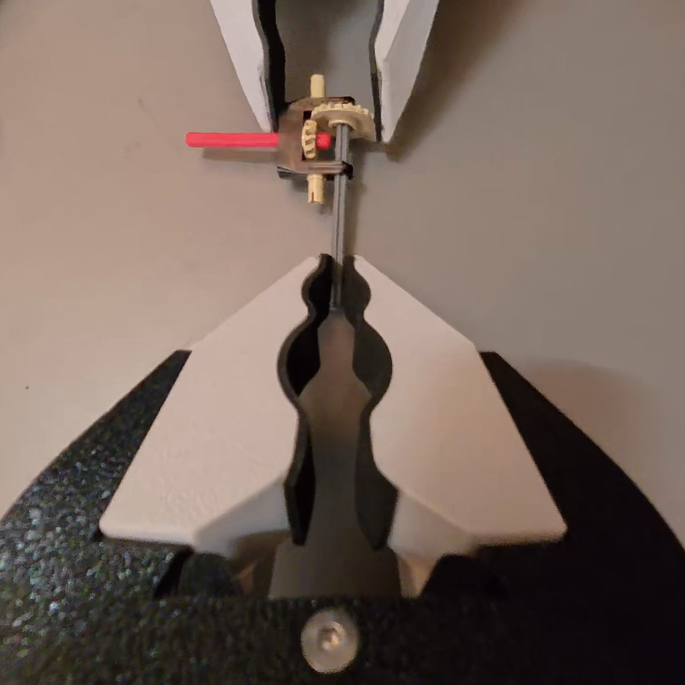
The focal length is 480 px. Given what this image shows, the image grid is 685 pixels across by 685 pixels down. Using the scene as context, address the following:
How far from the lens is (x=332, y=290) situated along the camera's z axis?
14.1 cm

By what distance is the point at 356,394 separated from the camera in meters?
0.145

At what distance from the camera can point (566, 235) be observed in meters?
0.154

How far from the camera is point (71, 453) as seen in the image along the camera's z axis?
0.247 ft

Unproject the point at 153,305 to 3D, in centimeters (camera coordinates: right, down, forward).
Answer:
(-6.1, -1.3, 15.0)

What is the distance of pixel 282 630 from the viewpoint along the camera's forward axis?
2.07 inches

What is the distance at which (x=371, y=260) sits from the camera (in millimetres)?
153

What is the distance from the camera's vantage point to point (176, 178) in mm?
158

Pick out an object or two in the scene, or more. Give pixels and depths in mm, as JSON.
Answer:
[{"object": "small lego assembly", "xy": [322, 139], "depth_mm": 143}, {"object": "grey table", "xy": [74, 299], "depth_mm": 151}, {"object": "tan pin", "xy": [315, 191], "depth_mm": 146}, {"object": "thin dark grey rod", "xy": [341, 219], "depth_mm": 148}, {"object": "red rod", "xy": [230, 140], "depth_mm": 149}]

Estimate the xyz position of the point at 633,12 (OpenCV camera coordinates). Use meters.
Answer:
(0.106, -0.122, 0.168)

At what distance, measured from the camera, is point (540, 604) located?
5.9 centimetres

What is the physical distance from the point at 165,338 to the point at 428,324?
8.6 cm
